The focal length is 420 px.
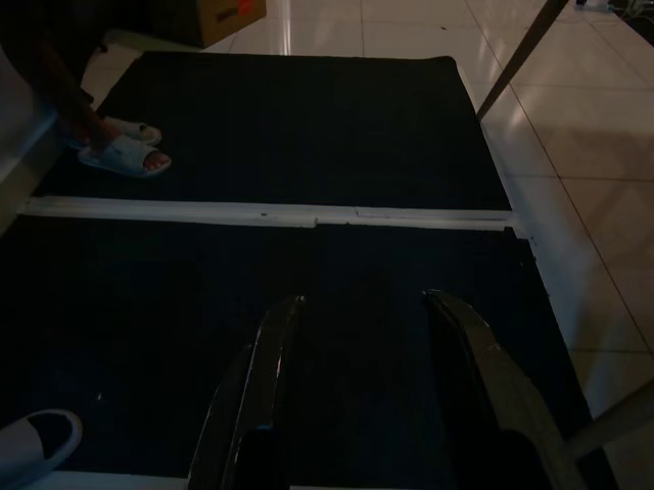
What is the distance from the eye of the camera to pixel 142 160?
3.569 feet

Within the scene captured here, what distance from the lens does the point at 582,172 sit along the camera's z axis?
3.989 ft

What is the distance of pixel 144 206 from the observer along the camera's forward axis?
103.1 centimetres

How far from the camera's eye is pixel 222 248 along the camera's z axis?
37.77 inches

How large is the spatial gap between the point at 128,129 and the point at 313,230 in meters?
0.61

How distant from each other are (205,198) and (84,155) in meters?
0.37

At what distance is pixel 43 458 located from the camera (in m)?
0.67

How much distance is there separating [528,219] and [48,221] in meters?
1.20

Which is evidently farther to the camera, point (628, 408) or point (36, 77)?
point (36, 77)

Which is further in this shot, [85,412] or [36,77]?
[36,77]

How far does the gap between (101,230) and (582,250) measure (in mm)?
1169

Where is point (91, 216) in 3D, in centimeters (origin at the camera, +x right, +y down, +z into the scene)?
(-57.4, -5.5, 100.9)

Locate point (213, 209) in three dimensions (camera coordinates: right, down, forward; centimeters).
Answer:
(-28.4, -7.4, 103.2)

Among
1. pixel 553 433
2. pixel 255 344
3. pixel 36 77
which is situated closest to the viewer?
pixel 553 433

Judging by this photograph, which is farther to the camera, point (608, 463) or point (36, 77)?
point (36, 77)

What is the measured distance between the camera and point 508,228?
3.388 feet

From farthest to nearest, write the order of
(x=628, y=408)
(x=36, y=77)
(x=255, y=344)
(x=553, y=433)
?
(x=36, y=77), (x=628, y=408), (x=255, y=344), (x=553, y=433)

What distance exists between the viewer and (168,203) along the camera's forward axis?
1039mm

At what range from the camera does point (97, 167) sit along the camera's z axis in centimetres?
111.8

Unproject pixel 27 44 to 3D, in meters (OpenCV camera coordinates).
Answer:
(-0.633, -0.412, 0.879)

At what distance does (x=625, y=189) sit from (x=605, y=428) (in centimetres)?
77.9

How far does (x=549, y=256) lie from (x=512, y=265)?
0.12 m

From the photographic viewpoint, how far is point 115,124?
3.786 feet
